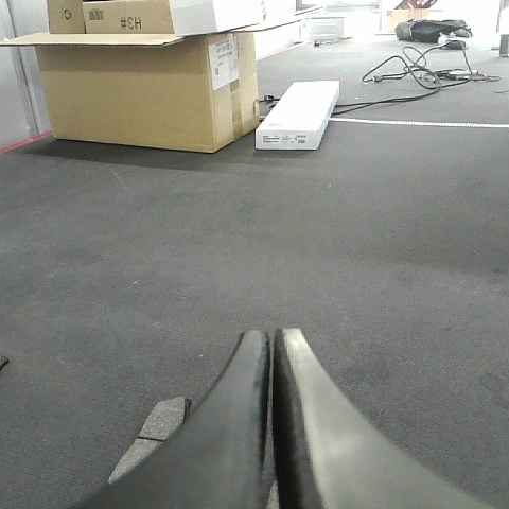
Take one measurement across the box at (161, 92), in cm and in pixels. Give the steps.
Physical size ≈ 50.7 cm
Edges: (45, 93), (258, 92)
Size in pixels = √((258 - 45)² + (93 - 92)²) = 213 px
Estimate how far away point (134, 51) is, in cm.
111.1
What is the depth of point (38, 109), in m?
1.42
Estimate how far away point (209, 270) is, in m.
0.68
